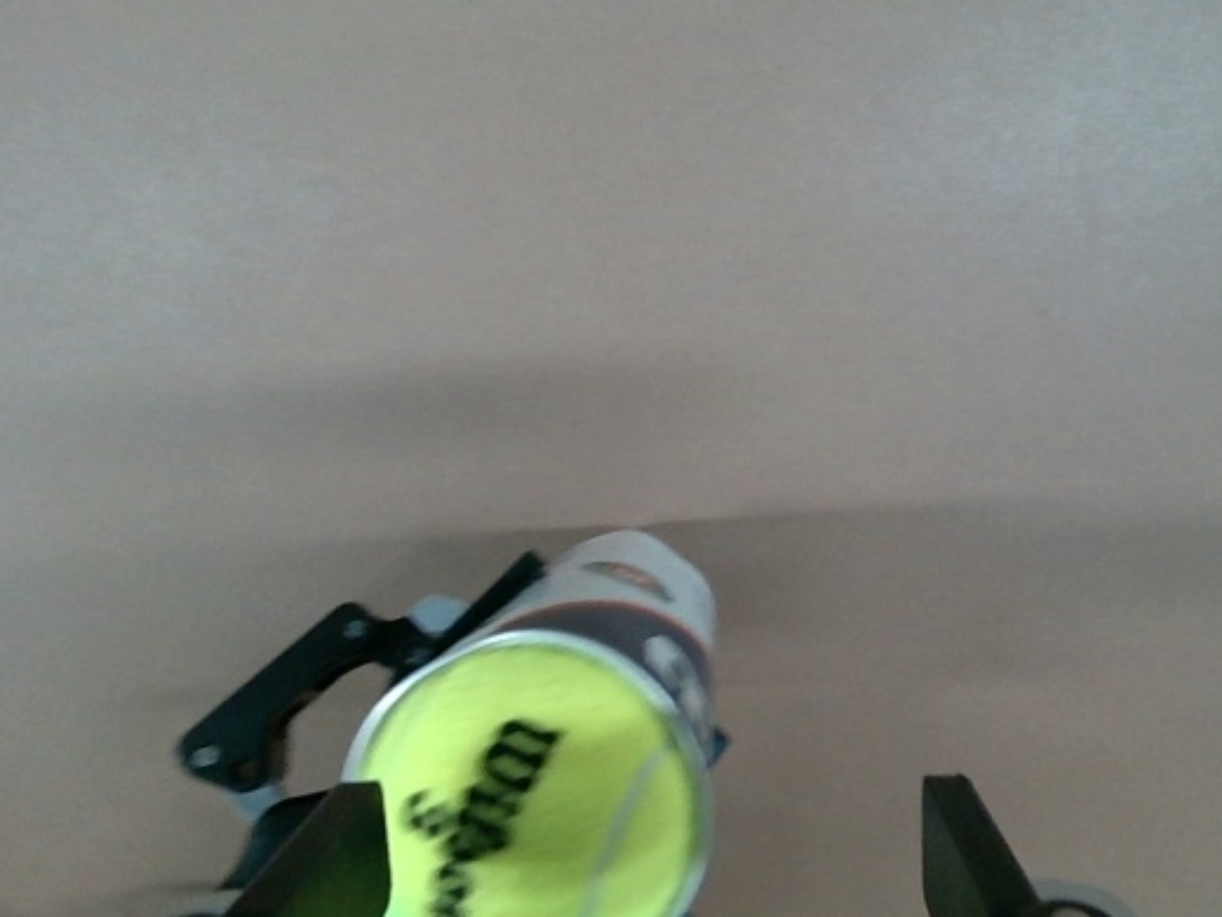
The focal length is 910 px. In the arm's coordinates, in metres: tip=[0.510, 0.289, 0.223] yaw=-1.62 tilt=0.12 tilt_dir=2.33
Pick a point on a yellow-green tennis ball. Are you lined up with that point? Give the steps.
Yellow-green tennis ball: at (539, 777)
Spot straight below the gripper: (673, 719)
Offset right in the picture ≈ -0.028 m
Offset up in the picture ≈ -0.011 m
Picture right, in the arm's axes = (cos(yaw), sin(yaw)) = (cos(-1.62), sin(-1.62)) = (-0.049, -0.999)
Picture up, in the arm's axes = (-sin(yaw), cos(yaw)) = (0.999, -0.049)
Move = offset right × picture right + offset up × picture up = -0.028 × (-0.049, -0.999) + (-0.011) × (0.999, -0.049) = (-0.010, 0.029) m
New position = tip + move = (0.510, 0.289) + (-0.010, 0.029) = (0.500, 0.318) m
Distance to move = √((-0.010)² + 0.029²) = 0.031 m
Lined up (within 0.02 m)? 0.031 ≥ 0.02, so no
